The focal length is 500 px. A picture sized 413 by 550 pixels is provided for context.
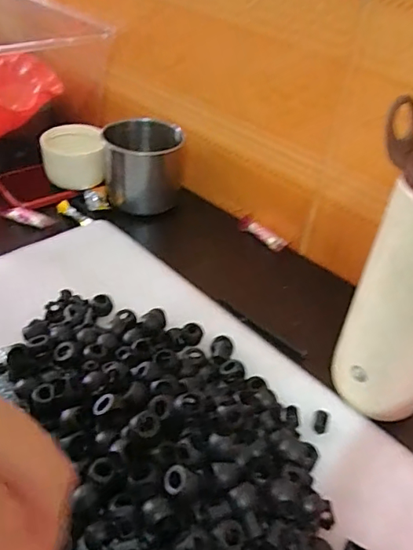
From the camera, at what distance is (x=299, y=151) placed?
45.5cm

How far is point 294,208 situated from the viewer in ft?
1.596

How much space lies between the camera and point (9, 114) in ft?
1.757

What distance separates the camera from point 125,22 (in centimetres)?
54.8

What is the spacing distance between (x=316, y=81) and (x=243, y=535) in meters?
0.339

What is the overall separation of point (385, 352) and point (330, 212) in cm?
17.6

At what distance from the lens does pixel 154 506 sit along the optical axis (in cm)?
25.8

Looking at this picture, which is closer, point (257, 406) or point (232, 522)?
point (232, 522)

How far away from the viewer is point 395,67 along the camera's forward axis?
14.19 inches

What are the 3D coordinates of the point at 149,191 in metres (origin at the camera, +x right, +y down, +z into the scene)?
(-0.061, -0.091, 0.531)

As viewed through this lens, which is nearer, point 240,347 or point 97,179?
point 240,347

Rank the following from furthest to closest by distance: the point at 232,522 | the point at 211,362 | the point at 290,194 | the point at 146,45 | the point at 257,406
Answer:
the point at 146,45 → the point at 290,194 → the point at 211,362 → the point at 257,406 → the point at 232,522

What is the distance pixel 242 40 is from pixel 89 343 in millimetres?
299

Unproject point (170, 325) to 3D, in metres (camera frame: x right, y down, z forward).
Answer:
(-0.027, 0.037, 0.383)

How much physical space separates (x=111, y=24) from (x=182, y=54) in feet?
0.352

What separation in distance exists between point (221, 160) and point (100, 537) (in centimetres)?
36.5

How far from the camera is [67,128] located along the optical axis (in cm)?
52.9

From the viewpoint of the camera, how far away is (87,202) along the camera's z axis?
512 millimetres

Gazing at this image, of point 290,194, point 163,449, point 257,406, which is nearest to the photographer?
point 163,449

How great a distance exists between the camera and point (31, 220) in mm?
483

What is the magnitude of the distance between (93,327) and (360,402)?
19.6 centimetres

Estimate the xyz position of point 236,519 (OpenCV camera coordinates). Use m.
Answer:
(0.016, 0.121, 0.257)
